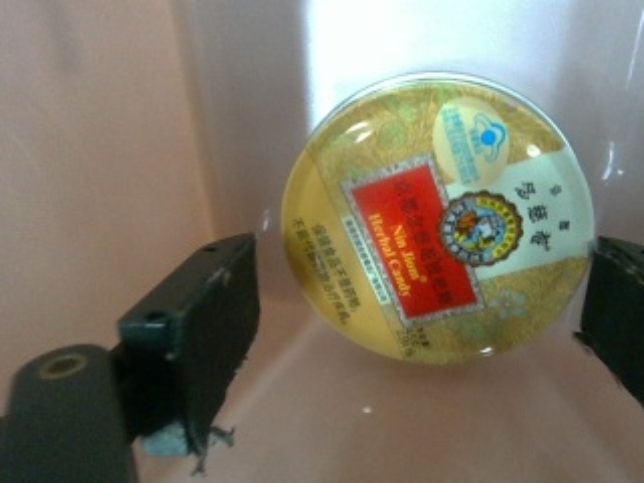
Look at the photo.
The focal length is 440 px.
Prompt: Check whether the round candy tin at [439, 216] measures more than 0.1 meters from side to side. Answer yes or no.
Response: no

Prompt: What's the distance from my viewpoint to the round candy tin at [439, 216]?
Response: approximately 0.095 meters

